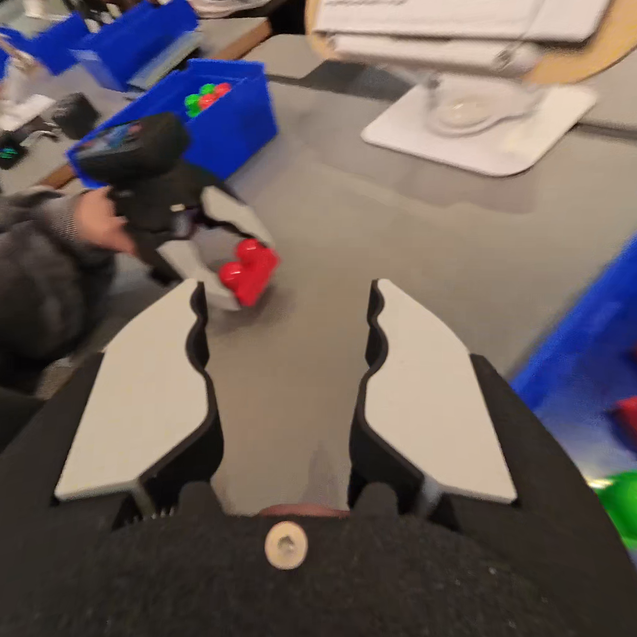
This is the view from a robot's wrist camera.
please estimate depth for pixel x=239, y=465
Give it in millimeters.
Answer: 286 mm.
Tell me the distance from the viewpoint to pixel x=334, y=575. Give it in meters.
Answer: Its depth is about 0.048 m.
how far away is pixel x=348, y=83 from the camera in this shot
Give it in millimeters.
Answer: 594 mm from the camera.
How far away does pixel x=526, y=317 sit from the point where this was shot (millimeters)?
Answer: That's 297 mm.
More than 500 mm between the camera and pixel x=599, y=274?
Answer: nope
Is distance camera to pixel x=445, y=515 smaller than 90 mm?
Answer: yep
